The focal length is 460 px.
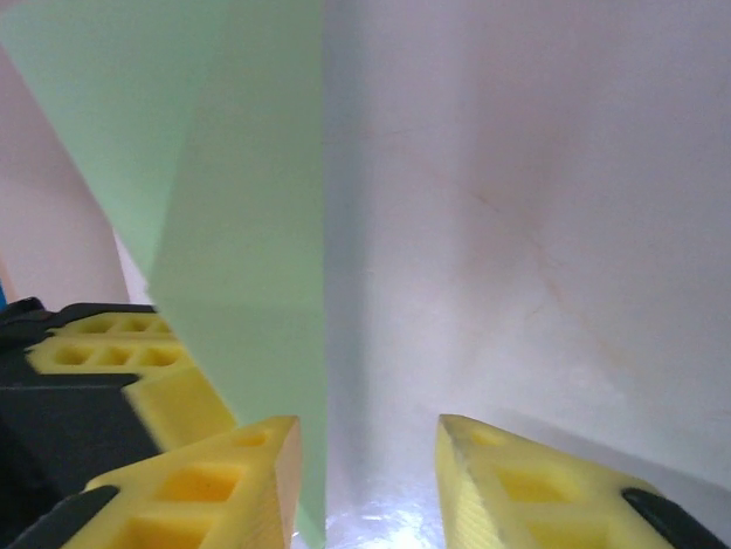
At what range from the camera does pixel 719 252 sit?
72 mm

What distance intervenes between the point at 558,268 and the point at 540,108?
0.03 meters

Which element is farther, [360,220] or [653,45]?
[360,220]

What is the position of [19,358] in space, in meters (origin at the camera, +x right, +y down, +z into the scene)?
(-0.096, 0.023, 0.126)

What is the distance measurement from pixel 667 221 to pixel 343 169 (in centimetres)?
9.5

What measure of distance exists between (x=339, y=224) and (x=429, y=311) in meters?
0.05

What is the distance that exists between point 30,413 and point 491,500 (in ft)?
0.37

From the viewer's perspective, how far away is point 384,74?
0.403 ft

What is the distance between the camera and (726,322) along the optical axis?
74 mm

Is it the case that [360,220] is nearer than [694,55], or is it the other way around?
[694,55]

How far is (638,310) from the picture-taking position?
0.09 meters

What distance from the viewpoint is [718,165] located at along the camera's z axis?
7.0cm

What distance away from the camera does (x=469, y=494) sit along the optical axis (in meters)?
0.07

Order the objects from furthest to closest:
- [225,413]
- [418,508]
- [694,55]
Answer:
1. [418,508]
2. [225,413]
3. [694,55]

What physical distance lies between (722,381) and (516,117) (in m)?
0.06

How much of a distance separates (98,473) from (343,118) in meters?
0.12

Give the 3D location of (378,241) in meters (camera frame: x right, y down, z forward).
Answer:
(0.004, -0.010, 0.142)

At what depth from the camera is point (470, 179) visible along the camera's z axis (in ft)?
0.36

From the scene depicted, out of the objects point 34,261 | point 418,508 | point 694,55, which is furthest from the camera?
point 34,261

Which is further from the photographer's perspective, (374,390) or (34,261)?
(34,261)

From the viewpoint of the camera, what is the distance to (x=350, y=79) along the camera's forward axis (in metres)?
0.13

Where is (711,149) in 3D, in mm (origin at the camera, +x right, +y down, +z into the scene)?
(53, -19, 70)

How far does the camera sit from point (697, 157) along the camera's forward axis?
72 mm
